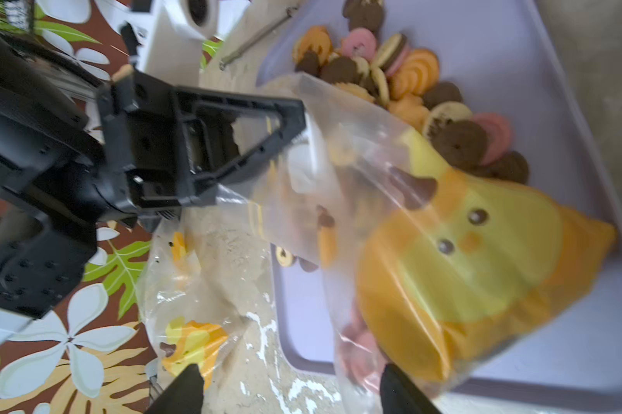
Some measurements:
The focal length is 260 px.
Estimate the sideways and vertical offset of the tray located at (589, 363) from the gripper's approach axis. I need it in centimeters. The alignment correction needed for the tray located at (589, 363) in gripper coordinates is 14.9cm right and 2.5cm down.
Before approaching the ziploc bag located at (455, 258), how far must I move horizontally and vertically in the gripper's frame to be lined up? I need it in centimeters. To center the ziploc bag located at (455, 258) on the tool axis, the gripper moves 7.5cm right and 2.4cm up.
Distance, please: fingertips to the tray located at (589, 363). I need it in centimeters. The tray located at (589, 363) is 15.3cm away.
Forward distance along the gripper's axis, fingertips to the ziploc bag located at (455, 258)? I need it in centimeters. It's 4.0cm.
